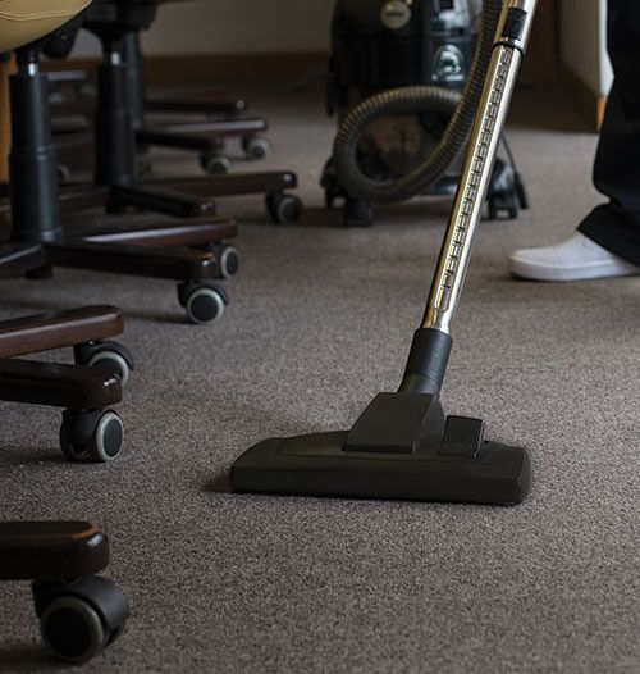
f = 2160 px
What's the distance to the vacuum cleaner floor nozzle from the camera position?
A: 12.6 ft
B: 6.3 ft
=> B
Sanity check: how long is the vacuum cleaner floor nozzle really?
A: 0.9 ft
B: 2.2 ft
C: 1.4 ft
=> A
i need the depth for the chair caster wheel at column 80, row 616
A: 2.7 ft
B: 11.7 ft
C: 5.6 ft
D: 1.3 ft
=> C
Not the length, the width: how wide is the chair caster wheel at column 80, row 616 in feet?
=> 0.2 ft.
How far does the vacuum cleaner floor nozzle at column 392, row 458 sit from the chair caster wheel at column 80, row 616?
A: 0.3 ft
B: 0.6 ft
C: 0.2 ft
D: 1.2 ft
=> D
